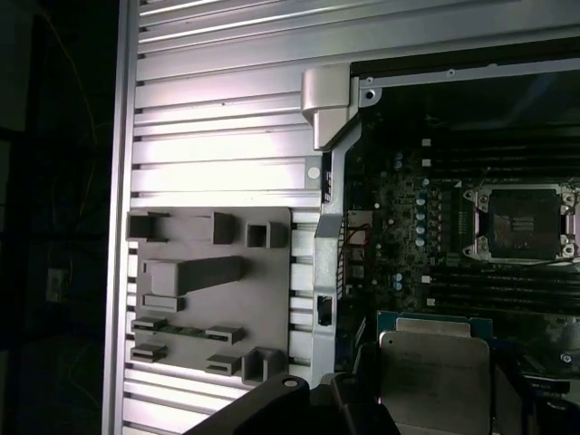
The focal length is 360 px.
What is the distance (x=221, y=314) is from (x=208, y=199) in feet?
0.433

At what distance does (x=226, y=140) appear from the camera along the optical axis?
414 mm

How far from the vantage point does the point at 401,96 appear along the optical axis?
0.231 meters

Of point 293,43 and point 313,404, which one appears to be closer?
point 313,404

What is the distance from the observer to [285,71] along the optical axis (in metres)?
0.397

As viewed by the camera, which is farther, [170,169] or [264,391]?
[170,169]

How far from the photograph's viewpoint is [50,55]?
159.7cm

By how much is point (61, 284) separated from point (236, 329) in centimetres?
148.5

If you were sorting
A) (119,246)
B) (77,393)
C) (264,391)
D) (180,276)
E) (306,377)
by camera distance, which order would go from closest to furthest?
1. (264,391)
2. (180,276)
3. (306,377)
4. (119,246)
5. (77,393)

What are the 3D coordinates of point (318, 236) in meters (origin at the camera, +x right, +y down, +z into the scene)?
(0.019, 0.008, 0.222)

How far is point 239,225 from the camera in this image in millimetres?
399

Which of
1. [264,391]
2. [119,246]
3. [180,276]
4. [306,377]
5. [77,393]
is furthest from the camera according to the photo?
[77,393]

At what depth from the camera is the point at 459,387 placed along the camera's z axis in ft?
0.484

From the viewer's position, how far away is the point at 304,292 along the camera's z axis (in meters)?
0.382

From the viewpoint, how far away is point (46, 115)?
159.4 centimetres

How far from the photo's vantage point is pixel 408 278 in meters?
0.328

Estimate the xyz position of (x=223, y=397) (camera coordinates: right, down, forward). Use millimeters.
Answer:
(-72, 193, 398)

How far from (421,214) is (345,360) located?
0.156 metres

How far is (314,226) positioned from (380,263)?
82 millimetres

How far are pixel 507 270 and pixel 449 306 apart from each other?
57mm

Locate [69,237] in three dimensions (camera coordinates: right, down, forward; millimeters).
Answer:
(-942, 58, 1532)

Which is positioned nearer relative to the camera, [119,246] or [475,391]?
[475,391]

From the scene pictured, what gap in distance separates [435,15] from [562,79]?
0.199m
